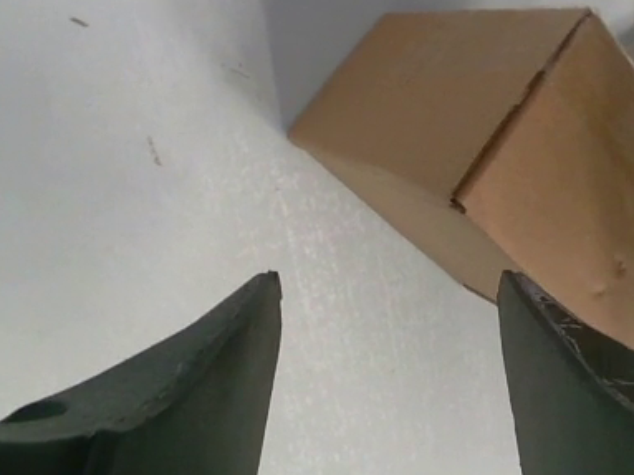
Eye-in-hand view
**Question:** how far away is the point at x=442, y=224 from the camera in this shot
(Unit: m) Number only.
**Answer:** 0.180

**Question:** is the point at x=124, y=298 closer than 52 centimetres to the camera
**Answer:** yes

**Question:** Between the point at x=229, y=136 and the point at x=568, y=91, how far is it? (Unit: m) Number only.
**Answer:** 0.119

